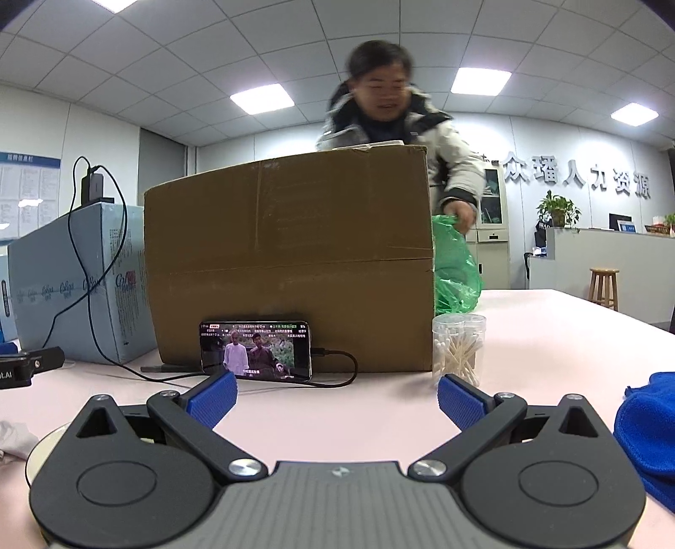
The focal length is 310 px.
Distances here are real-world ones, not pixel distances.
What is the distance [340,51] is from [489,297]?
2.580 meters

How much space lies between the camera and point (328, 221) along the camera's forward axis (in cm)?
37.4

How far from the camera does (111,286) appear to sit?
431 mm

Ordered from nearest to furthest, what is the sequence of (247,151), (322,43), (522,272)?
1. (322,43)
2. (522,272)
3. (247,151)

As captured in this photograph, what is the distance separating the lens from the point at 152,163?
321.0cm

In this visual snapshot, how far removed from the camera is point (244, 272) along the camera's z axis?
1.314 ft

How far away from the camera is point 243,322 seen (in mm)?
399

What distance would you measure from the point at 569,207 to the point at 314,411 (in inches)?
115.15

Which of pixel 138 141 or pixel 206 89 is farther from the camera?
pixel 138 141

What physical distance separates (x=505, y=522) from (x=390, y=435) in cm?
23.8

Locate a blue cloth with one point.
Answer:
(645, 434)

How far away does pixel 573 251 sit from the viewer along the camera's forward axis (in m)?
2.141

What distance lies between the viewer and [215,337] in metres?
0.409

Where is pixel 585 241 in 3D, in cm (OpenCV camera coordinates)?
(215.8, -50.9, 210.2)

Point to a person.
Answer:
[392,122]

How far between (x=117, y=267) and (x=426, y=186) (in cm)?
49.7

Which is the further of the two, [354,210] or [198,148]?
[198,148]

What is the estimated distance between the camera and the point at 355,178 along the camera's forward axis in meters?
0.363

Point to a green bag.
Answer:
(455,270)

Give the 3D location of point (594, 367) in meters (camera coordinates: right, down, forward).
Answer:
(0.341, 0.090, 0.310)
